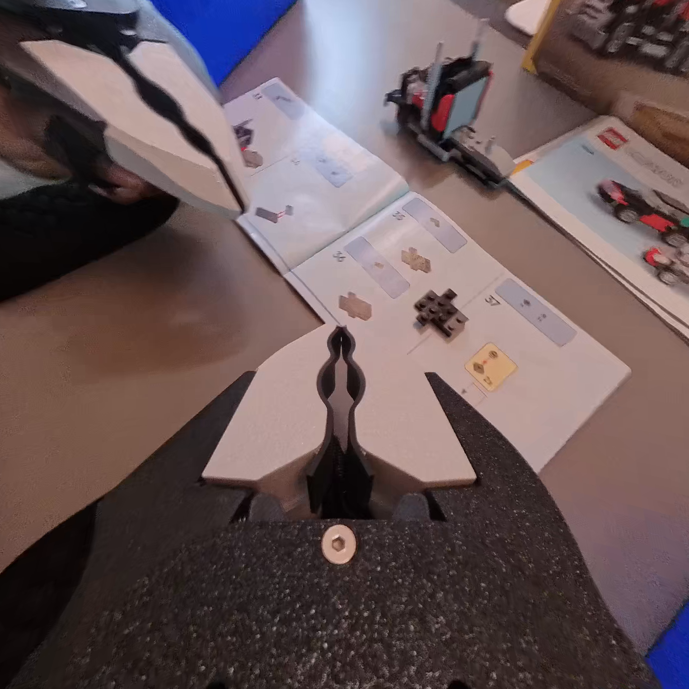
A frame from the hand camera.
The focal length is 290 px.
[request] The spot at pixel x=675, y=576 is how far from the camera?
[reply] About 0.142 meters.
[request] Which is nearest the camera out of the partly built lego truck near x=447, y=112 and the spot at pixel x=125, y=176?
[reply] The spot at pixel x=125, y=176.
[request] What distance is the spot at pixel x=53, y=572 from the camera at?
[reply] About 0.131 meters.
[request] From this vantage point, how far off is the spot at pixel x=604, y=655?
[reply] About 0.042 meters.
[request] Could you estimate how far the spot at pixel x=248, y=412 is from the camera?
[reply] About 0.081 meters.
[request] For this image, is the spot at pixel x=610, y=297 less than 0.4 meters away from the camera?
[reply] Yes.
